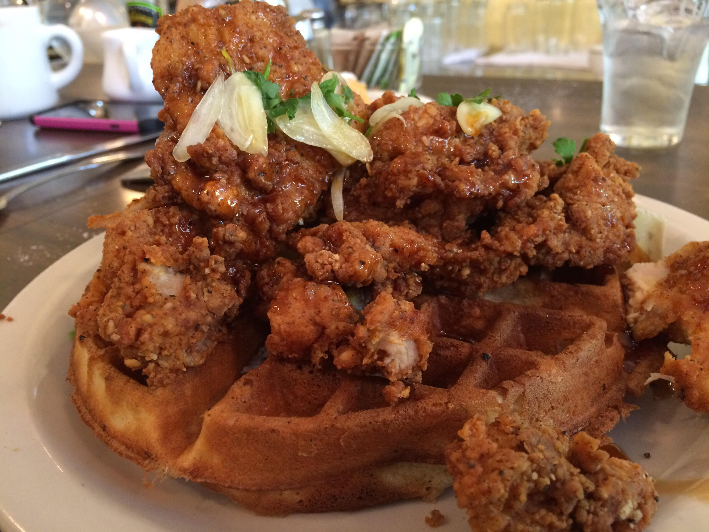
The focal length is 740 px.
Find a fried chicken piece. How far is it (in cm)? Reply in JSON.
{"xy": [554, 225], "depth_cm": 21.9}
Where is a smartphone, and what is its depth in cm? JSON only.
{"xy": [101, 117], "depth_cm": 56.9}
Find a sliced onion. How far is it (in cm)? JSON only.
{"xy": [201, 120], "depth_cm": 21.3}
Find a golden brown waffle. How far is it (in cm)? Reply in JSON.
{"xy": [345, 411], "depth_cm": 19.9}
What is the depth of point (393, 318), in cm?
19.5
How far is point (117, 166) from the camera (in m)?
0.502
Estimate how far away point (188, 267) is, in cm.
20.8
